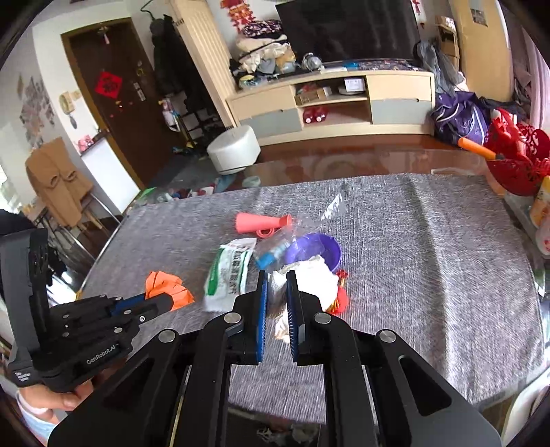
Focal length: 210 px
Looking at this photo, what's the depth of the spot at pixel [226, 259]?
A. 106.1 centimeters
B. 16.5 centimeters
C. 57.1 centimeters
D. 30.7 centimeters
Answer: D. 30.7 centimeters
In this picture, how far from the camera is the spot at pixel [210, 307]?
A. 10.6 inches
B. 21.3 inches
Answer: A. 10.6 inches
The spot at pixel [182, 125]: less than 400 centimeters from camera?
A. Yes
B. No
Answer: A. Yes
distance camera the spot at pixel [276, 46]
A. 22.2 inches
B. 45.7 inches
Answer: B. 45.7 inches
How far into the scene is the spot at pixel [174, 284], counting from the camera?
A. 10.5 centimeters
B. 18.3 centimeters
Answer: B. 18.3 centimeters
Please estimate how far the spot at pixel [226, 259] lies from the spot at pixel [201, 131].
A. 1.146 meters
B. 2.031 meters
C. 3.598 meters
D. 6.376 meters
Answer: B. 2.031 meters
